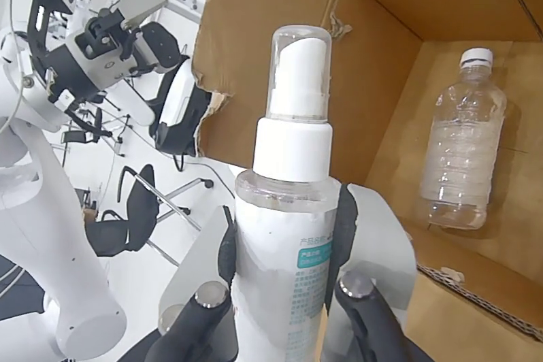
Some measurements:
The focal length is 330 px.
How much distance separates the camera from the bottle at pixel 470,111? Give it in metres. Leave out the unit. 0.317
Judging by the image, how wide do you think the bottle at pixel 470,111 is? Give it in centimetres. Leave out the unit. 6.6
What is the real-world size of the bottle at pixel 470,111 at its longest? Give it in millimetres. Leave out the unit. 185
